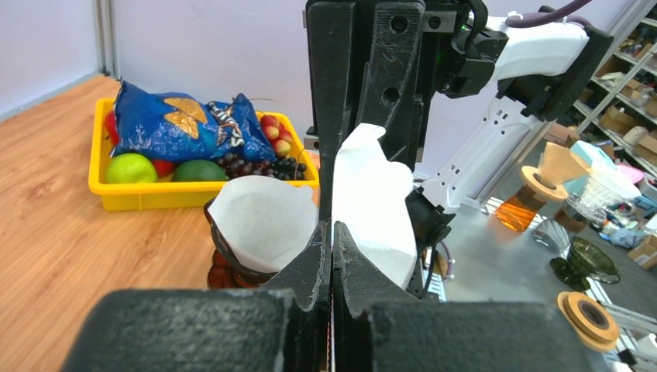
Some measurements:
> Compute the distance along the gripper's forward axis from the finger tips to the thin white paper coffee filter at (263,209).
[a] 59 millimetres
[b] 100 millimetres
[b]
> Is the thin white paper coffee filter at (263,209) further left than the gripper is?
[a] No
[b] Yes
[b]
